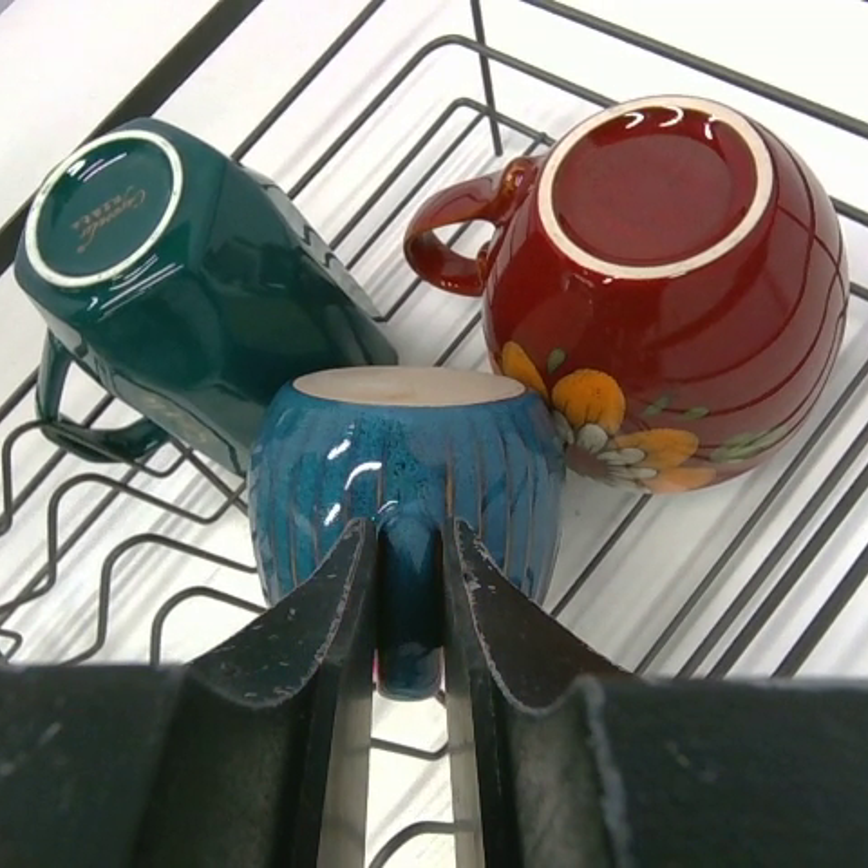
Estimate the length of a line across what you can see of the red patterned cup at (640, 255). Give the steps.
True span ≈ 10.3 cm
Endpoints: (554, 146), (785, 438)
Span in pixels = √((785 - 554)² + (438 - 146)²) = 372 px
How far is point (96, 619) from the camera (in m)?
0.289
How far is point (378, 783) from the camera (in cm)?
23.9
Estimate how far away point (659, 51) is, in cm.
30.0
